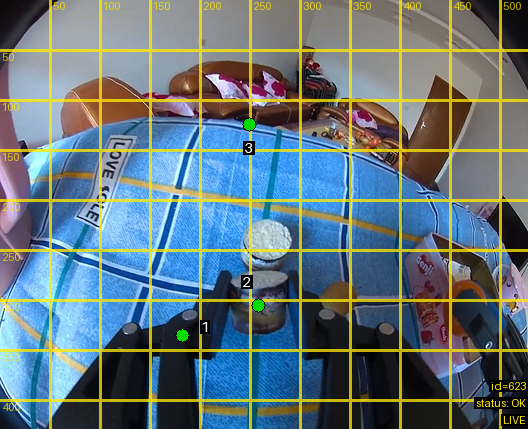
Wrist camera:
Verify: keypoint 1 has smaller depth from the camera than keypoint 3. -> yes
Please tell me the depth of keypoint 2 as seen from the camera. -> approximately 3.9 inches
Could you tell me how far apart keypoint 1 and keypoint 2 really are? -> approximately 1.7 inches
